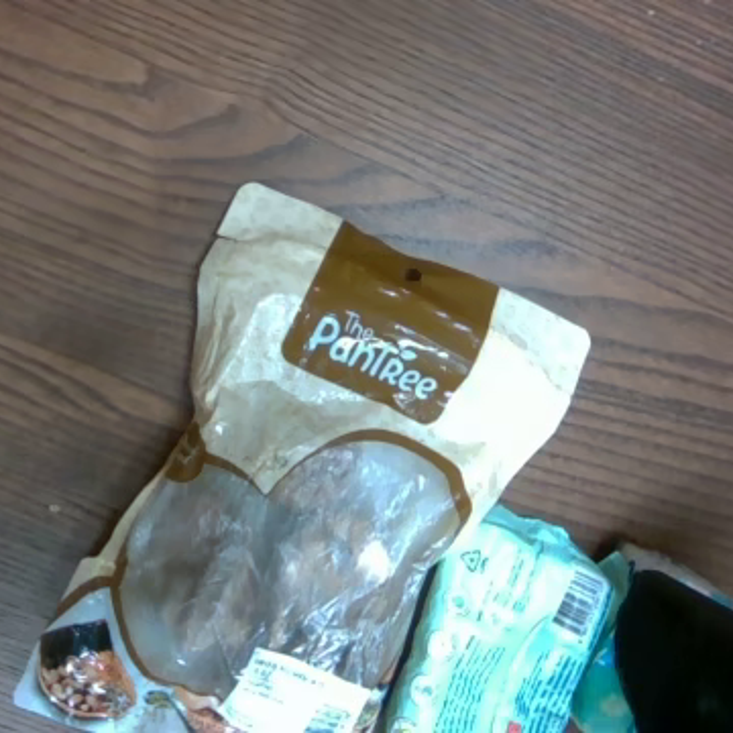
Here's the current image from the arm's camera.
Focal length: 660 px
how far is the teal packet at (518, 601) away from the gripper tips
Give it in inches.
8.2

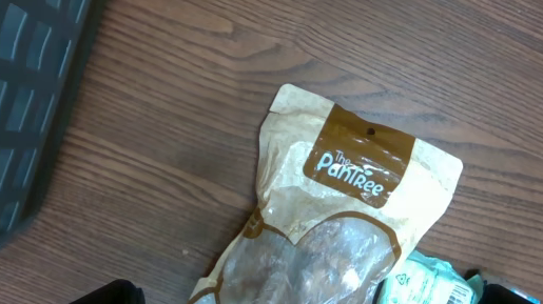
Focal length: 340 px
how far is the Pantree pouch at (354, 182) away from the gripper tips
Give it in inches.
6.4

